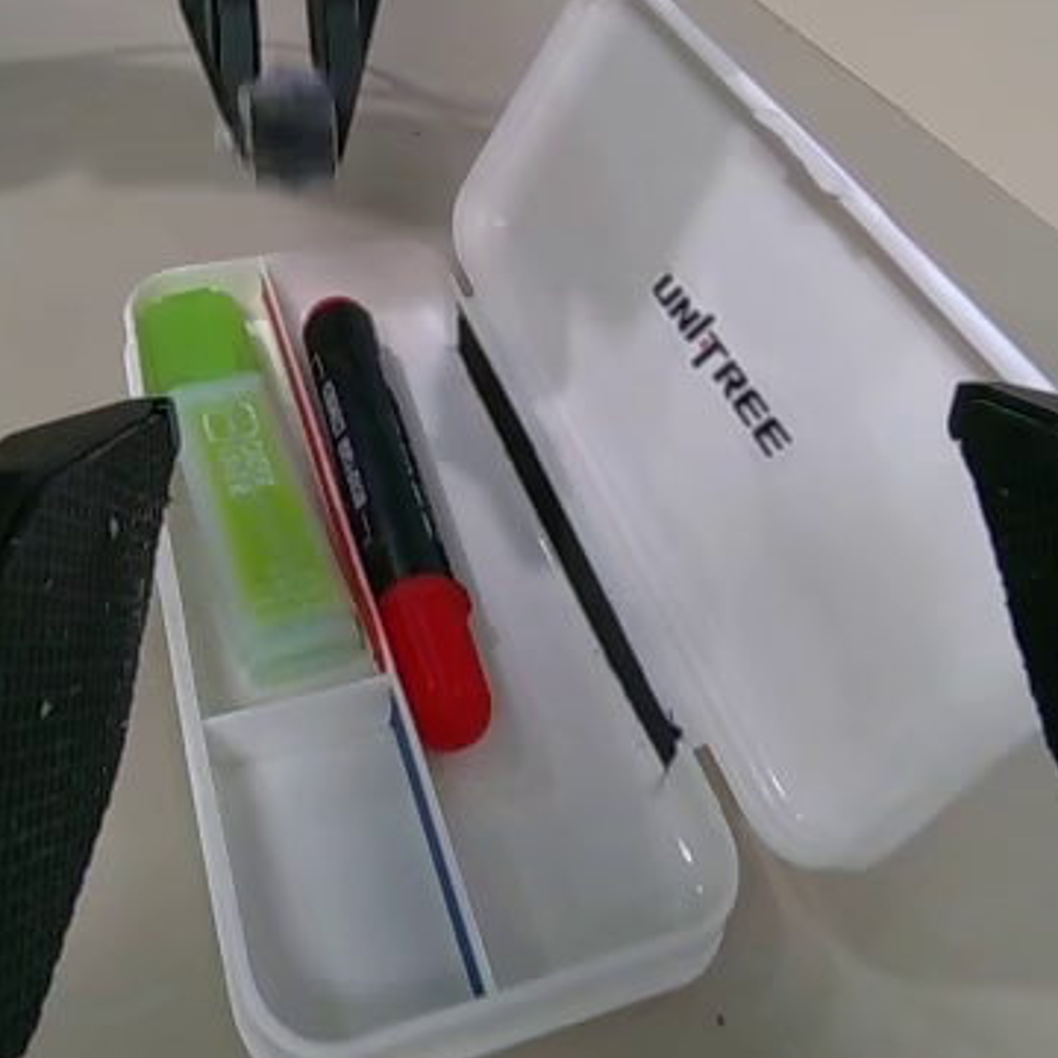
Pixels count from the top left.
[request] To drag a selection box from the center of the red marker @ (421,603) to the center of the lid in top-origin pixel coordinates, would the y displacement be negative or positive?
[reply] Negative.
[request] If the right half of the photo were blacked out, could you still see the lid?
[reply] No.
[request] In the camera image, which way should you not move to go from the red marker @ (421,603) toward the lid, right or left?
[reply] Left.
